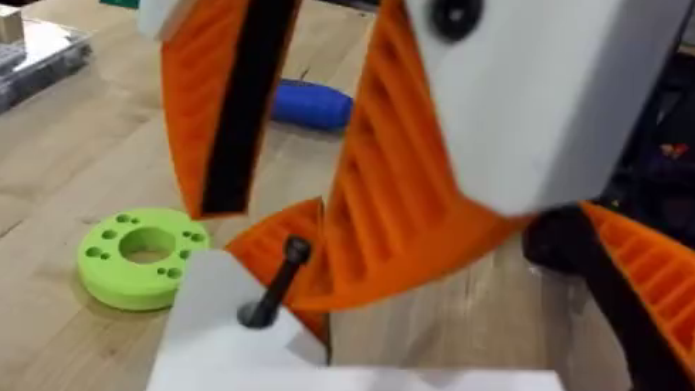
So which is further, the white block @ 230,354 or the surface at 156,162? The surface at 156,162
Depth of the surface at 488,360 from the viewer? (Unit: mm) Around 350 millimeters
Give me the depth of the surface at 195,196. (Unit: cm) Around 11.8 centimeters
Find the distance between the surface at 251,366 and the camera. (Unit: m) Around 0.082 meters
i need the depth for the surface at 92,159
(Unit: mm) Around 451 millimeters
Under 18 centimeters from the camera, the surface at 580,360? No
